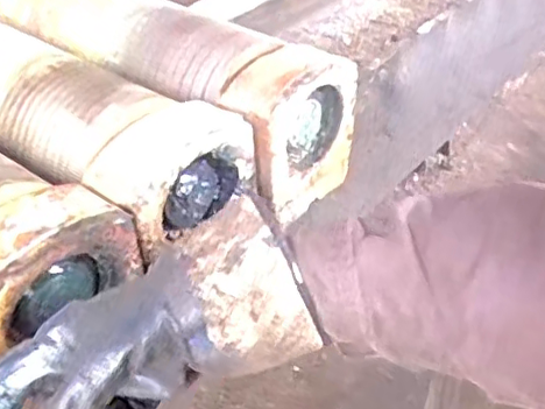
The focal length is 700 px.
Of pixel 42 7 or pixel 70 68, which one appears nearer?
pixel 70 68

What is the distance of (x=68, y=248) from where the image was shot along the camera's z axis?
0.551m

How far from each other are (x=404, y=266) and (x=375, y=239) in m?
0.023

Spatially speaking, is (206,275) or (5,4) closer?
(206,275)

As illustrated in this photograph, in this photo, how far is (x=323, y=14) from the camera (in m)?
1.513

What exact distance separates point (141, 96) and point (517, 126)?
46.98 inches

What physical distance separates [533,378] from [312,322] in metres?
0.132

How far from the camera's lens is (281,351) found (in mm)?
430

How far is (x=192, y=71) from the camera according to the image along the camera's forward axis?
796 millimetres

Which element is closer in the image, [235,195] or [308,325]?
[308,325]

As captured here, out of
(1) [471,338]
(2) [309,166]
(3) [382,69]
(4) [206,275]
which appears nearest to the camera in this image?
(1) [471,338]

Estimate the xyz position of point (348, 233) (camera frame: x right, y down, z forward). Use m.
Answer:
(0.047, 0.018, 0.423)

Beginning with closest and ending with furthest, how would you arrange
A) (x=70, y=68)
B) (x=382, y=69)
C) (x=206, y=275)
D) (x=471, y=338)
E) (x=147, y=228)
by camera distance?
(x=471, y=338), (x=206, y=275), (x=147, y=228), (x=70, y=68), (x=382, y=69)

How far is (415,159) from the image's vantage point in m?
1.356

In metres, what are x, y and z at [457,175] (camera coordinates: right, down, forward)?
(0.393, -0.062, 1.461)

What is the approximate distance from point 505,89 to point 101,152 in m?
1.308

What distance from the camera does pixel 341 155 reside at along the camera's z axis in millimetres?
850

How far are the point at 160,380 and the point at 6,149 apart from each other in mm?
383

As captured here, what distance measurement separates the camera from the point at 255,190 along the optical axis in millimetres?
748

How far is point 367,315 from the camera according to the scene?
0.412 metres

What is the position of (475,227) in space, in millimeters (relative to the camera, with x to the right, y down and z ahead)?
(116, 13, 391)

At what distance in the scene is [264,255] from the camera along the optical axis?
412 mm

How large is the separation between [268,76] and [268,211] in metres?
0.150
